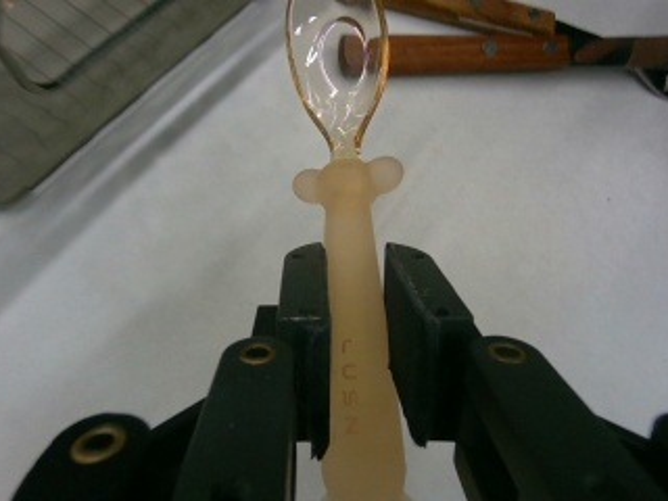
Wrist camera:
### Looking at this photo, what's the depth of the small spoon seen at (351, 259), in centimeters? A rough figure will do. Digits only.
9

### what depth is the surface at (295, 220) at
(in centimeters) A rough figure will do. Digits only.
16

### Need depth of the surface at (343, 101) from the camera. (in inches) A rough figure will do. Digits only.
4

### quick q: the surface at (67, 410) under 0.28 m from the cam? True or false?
true

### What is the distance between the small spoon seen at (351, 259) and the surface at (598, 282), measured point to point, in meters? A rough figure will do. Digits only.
0.13

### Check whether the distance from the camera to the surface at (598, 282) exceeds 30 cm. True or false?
false

